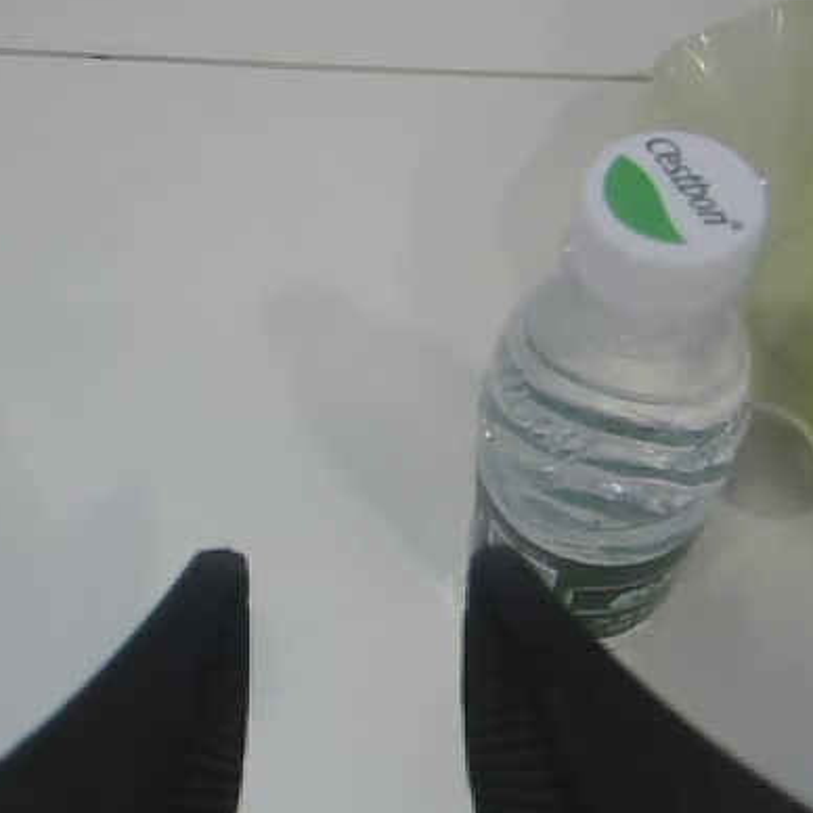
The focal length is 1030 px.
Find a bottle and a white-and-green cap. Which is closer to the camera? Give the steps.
Bottle: pixel (617, 380), depth: about 20.3 cm
White-and-green cap: pixel (667, 233), depth: about 17.0 cm
Compare the depths: 17.0 < 20.3
Closer: white-and-green cap
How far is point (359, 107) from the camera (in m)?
0.452
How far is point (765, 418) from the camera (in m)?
0.349
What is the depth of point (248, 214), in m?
0.420
